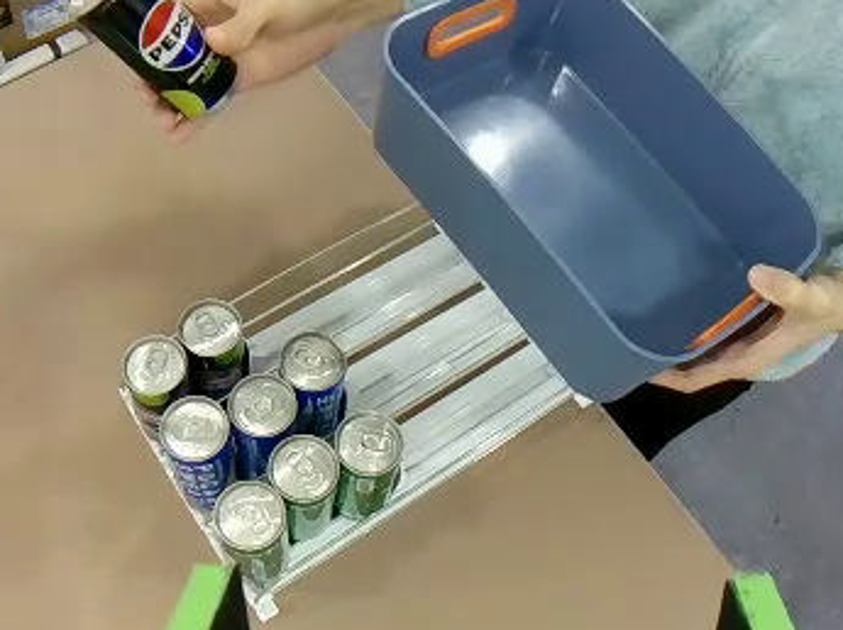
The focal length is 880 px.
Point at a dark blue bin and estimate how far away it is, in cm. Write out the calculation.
Location: (577, 177)
Opposite edges: (446, 0), (729, 343)
Apparent size = √((729 − 446)² + (343 − 0)²) = 445 px
Actual size ≈ 30.0 cm
Distance from the camera = focal length × actual size ÷ apparent size = 880 × 30.0 ÷ 445 = 59.3 cm
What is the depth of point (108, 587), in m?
0.692
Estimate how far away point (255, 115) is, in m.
0.940
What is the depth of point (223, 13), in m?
0.571
